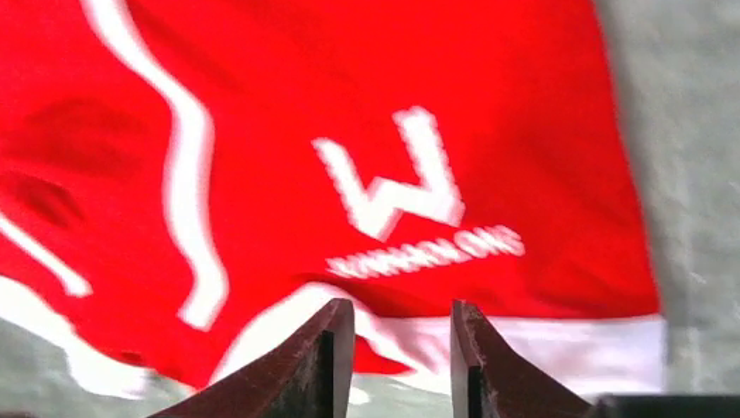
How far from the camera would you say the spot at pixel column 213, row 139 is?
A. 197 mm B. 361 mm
A
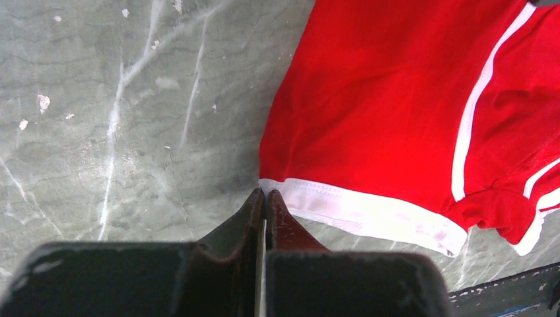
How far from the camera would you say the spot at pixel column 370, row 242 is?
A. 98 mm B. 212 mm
B
